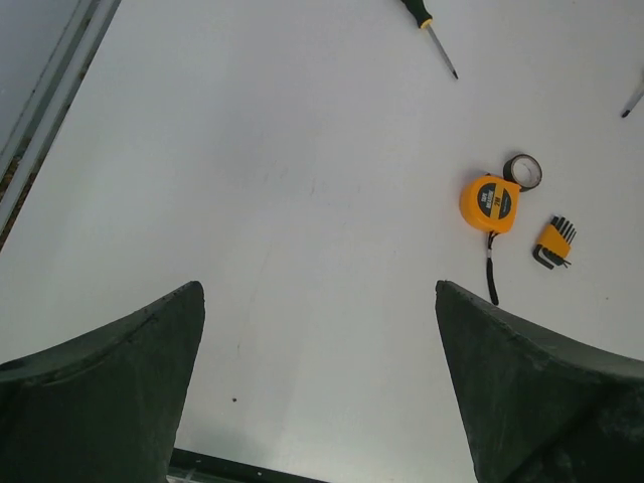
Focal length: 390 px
Prompt: For the tape measure at (488, 203) to come late in a sideways sweep across the picture, which side should the sweep start on, left or right?
Response: Left.

Prompt: Which half of the photo, left or right, would you crop off to keep the black strap at (490, 235)?
Response: Left.

Prompt: Suppose the tape measure at (488, 203) gets bumped rightward in the photo. Does that move it toward the centre?
Response: No.

